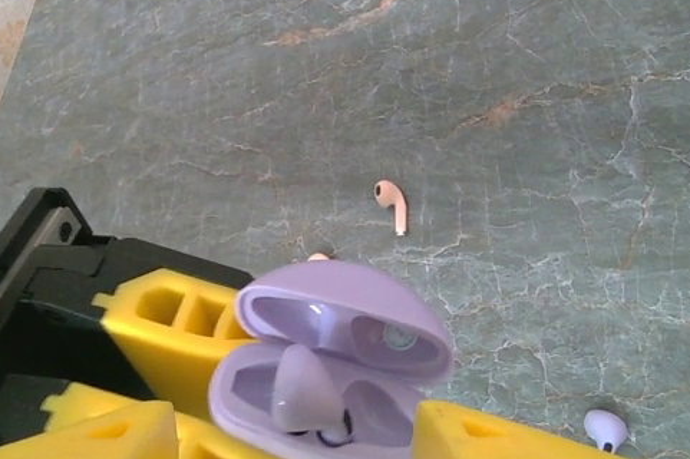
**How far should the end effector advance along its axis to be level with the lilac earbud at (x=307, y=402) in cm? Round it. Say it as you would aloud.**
Two centimetres.

